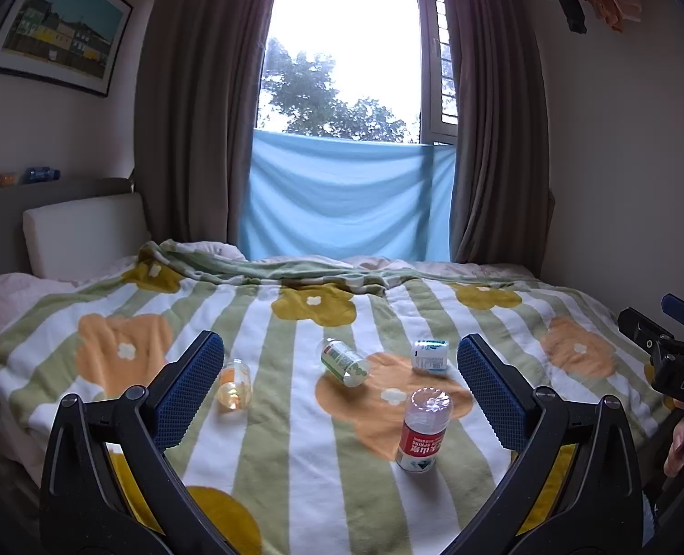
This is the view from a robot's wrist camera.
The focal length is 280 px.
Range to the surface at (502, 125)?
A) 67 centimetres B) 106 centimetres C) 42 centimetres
B
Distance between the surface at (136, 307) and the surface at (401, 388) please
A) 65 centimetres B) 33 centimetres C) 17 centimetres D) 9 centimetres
A
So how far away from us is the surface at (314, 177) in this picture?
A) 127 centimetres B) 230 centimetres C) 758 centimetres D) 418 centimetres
A
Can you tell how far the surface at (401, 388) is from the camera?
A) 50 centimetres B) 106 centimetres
A
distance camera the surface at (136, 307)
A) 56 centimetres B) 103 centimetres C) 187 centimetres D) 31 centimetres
A
